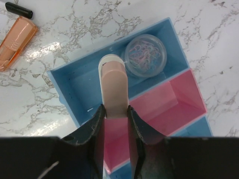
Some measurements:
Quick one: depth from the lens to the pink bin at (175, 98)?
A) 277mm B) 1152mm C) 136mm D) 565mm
A)
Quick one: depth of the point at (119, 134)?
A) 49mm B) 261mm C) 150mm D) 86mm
B)
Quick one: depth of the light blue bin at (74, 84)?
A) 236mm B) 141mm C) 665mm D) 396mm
A)
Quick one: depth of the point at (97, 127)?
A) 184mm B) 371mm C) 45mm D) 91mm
D)
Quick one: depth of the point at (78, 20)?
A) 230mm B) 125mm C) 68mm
A)
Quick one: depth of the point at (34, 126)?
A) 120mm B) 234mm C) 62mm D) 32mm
B)
